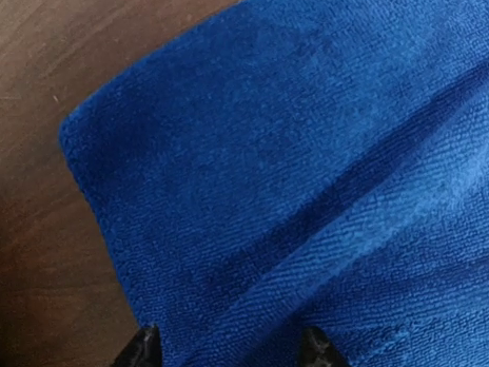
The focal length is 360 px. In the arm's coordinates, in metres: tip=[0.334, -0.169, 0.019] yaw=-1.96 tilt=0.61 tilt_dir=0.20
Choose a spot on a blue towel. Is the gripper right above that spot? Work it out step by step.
Blue towel: pixel (328, 160)
Where the gripper would land: (229, 345)
Error right in the image ≈ 0.026 m
Error up in the image ≈ 0.054 m
Image right, in the arm's axes = (cos(yaw), sin(yaw)) = (cos(-1.96), sin(-1.96)) = (-0.379, -0.925)
Image up, in the arm's axes = (-sin(yaw), cos(yaw)) = (0.925, -0.379)
Move = error right · image right + error up · image up = 0.026 · (-0.379, -0.925) + 0.054 · (0.925, -0.379) = (0.040, -0.045) m
Target = tip + move = (0.334, -0.169) + (0.040, -0.045) = (0.374, -0.214) m
Distance to move = √(0.040² + (-0.045)²) = 0.060 m
Lined up (within 0.02 m)? 0.060 ≥ 0.02, so no
